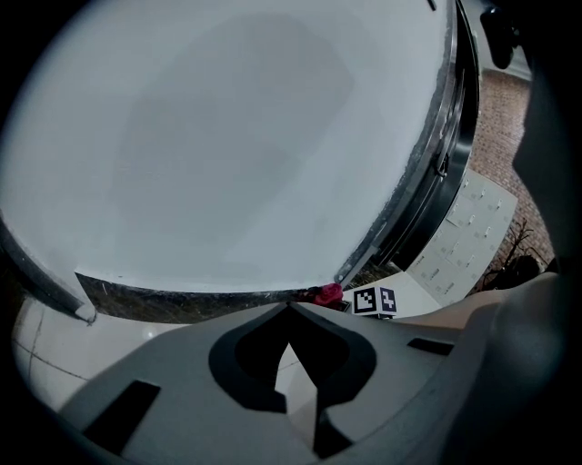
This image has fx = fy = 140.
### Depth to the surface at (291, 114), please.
13.0 centimeters

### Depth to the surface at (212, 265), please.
18.9 centimeters

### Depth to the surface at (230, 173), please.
13.9 centimeters

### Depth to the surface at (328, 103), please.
13.6 centimeters

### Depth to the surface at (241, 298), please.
24.0 centimeters

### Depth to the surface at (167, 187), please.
11.5 centimeters

